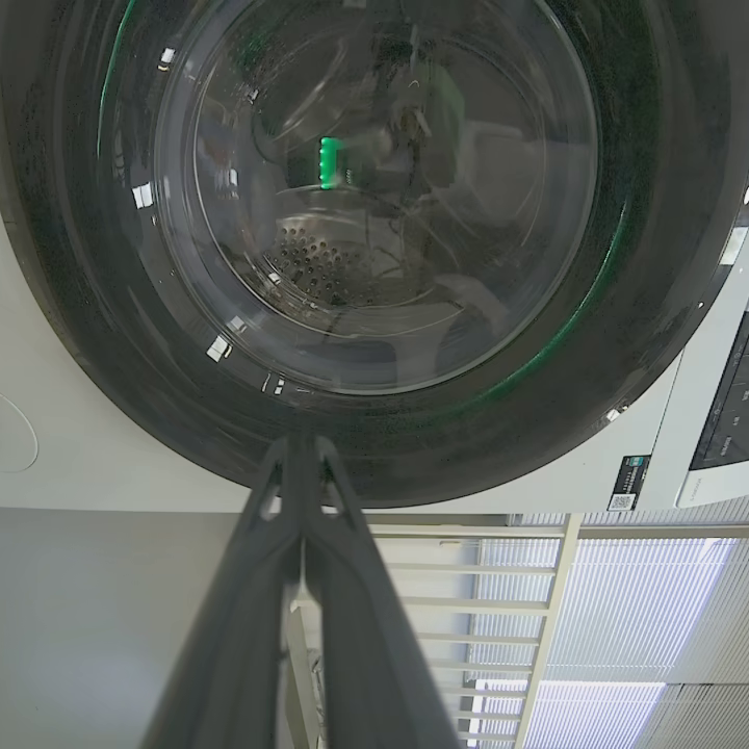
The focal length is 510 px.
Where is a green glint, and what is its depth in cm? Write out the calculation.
Location: (332, 144)
Edges: (326, 189), (332, 137)
Size in the image = sqrt((332 - 326)^2 + (189 - 137)^2) = 52 px
True size: about 3.3 cm
Distance from the camera = focal length * true size / size in the image = 510 * 3.3 / 52 = 32.4 cm
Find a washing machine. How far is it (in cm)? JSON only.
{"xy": [457, 232], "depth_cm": 34.7}
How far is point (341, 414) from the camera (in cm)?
37.8
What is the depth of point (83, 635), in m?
0.724
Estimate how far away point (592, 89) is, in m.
0.280
